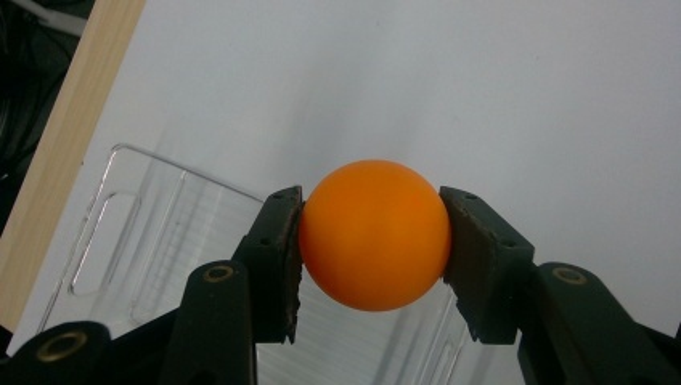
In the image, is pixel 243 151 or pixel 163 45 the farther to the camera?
pixel 163 45

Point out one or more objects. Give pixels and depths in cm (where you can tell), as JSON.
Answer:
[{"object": "orange ball", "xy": [373, 235]}, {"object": "tray", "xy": [137, 241], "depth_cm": 32.5}]

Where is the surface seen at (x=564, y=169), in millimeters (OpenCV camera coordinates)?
(157, -17, 243)

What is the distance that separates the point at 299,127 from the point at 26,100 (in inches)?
61.39

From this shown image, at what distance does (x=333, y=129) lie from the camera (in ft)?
0.949

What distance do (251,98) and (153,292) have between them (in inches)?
7.75

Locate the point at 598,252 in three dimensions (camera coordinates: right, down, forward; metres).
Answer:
(0.173, 0.040, 0.232)

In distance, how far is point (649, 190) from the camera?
229mm

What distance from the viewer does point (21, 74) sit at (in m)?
1.160

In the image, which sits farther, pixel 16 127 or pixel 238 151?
pixel 16 127

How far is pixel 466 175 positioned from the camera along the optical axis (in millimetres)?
259

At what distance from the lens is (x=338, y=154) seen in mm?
286

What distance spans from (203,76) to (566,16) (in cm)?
30.5

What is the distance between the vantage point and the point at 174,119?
33.0cm

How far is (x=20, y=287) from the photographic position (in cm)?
37.7

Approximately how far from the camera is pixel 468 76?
0.266 m

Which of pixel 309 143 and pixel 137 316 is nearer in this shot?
pixel 309 143

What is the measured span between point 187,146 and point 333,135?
14.1cm
